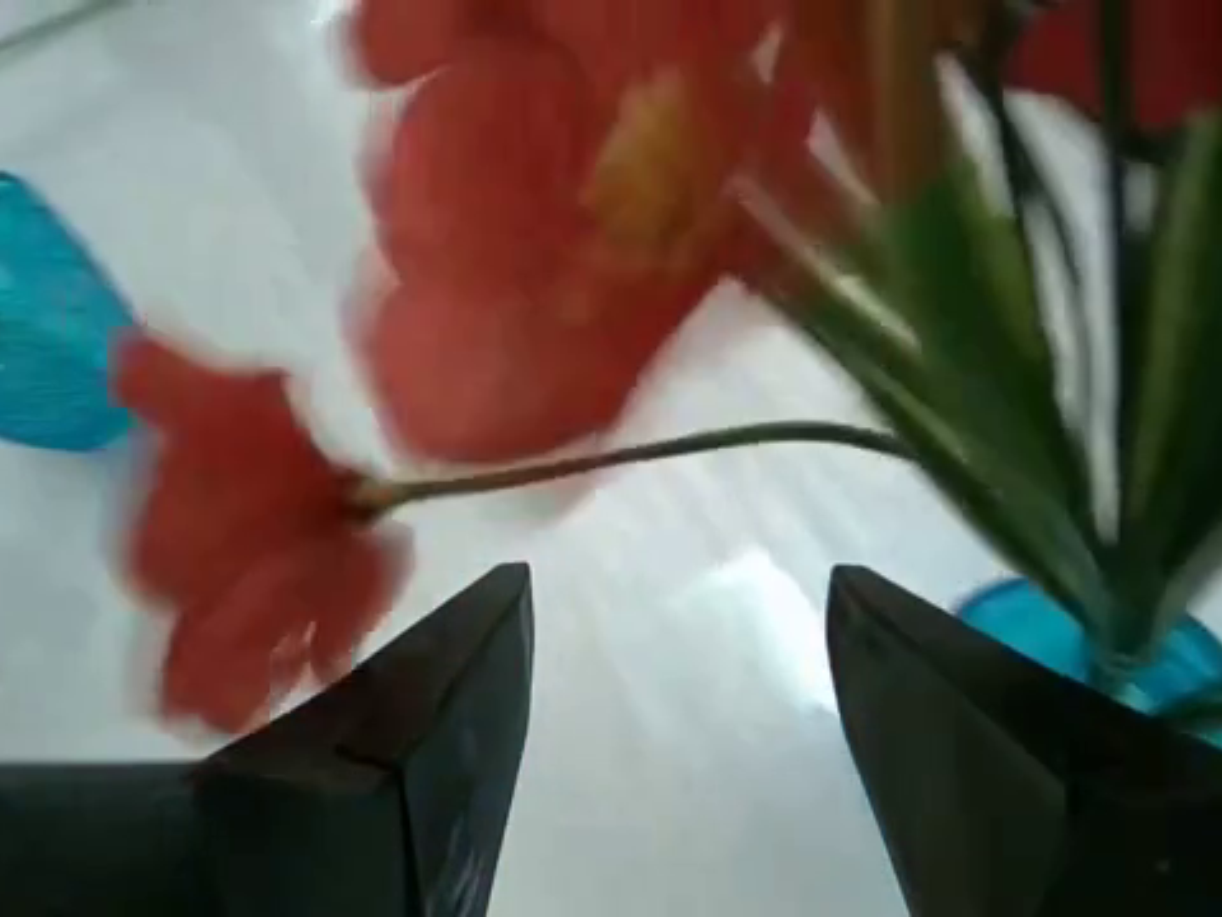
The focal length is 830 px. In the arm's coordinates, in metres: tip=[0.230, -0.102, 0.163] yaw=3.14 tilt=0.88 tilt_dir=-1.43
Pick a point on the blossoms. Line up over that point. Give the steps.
Blossoms: at (520, 281)
Going straight down, the gripper lands at: (733, 787)
Offset right in the image: about -0.012 m
Offset up in the image: about 0.022 m
Image right, in the arm's axes = (cos(yaw), sin(yaw)) = (cos(3.14), sin(3.14)) = (-1.000, 0.002)
Image up, in the arm's axes = (-sin(yaw), cos(yaw)) = (-0.002, -1.000)
Move = offset right * image right + offset up * image up = -0.012 * (-1.000, 0.002) + 0.022 * (-0.002, -1.000) = (0.012, -0.022) m
Target = tip + move = (0.230, -0.102) + (0.012, -0.022) = (0.242, -0.124) m
Length of the move = sqrt(0.012^2 + (-0.022)^2) = 0.025 m
Lined up before moving (within 0.02 m)? 0.025 >= 0.02, so no
